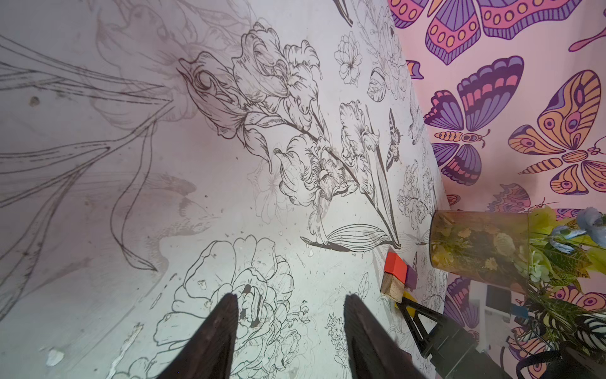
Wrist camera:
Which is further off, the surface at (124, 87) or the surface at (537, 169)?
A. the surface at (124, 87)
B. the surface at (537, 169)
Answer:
B. the surface at (537, 169)
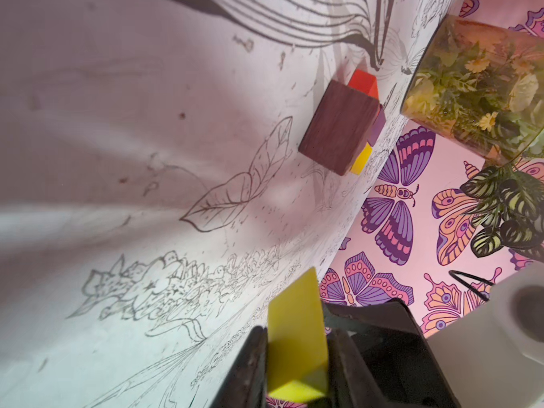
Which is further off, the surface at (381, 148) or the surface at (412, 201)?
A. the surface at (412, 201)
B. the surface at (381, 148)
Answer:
A. the surface at (412, 201)
